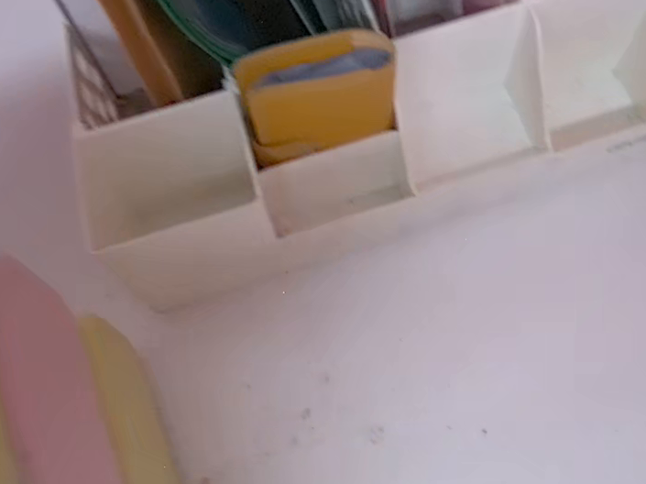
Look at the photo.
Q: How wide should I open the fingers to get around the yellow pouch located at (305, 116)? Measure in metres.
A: 0.071 metres
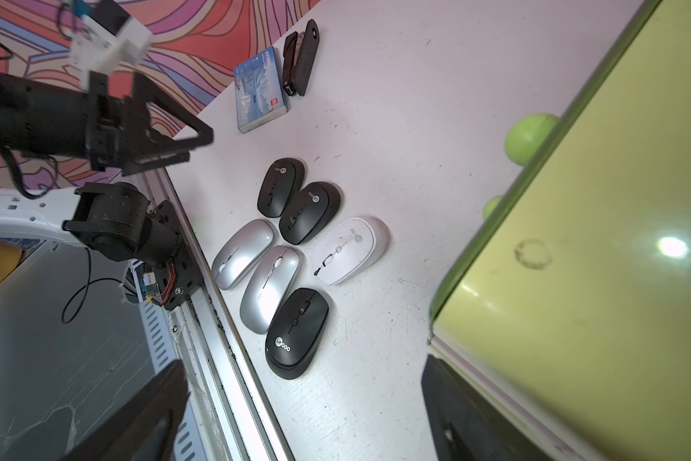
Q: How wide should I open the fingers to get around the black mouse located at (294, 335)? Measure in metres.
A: 0.062 metres
